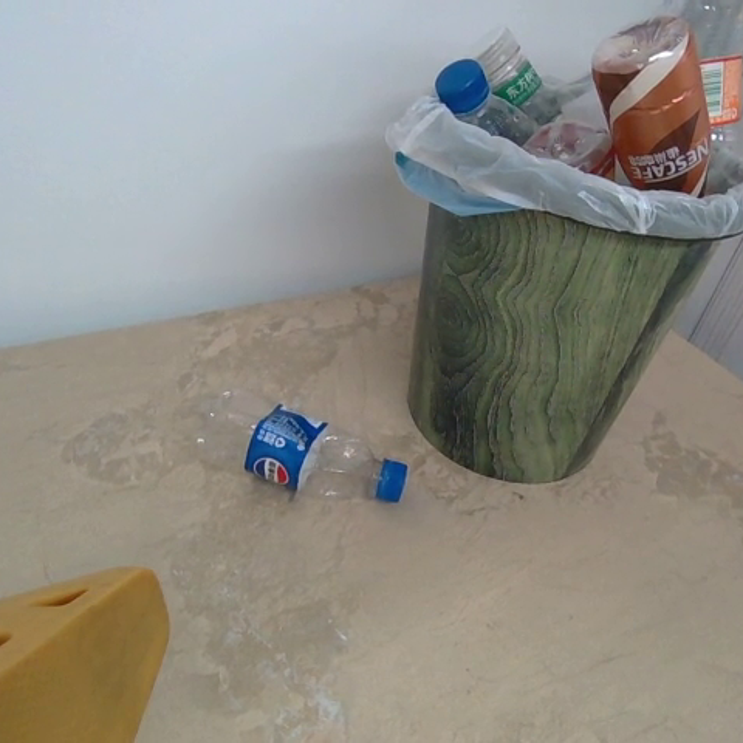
What's the fingertip-to-target distance if the target is the bottle at pixel <462, 84>? Round it.
Answer: Around 36 cm.
